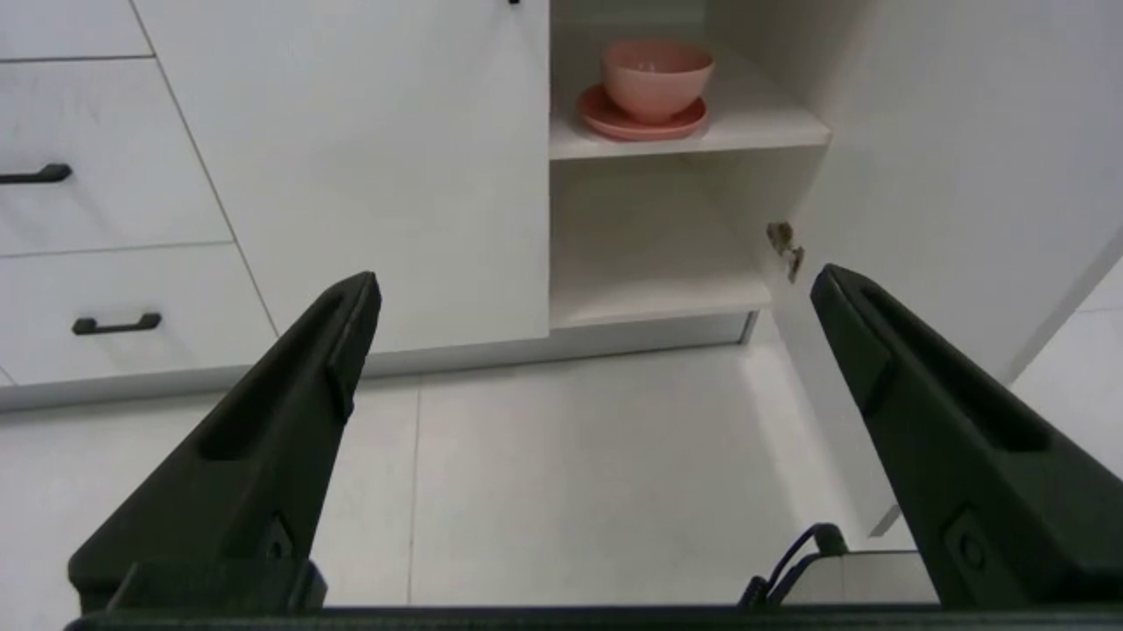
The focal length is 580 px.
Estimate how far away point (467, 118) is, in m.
0.61
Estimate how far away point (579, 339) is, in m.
0.91
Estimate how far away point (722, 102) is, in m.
0.77
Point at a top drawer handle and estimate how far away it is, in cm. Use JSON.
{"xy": [57, 172], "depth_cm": 59.1}
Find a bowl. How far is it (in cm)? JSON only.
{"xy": [672, 86], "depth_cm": 66.7}
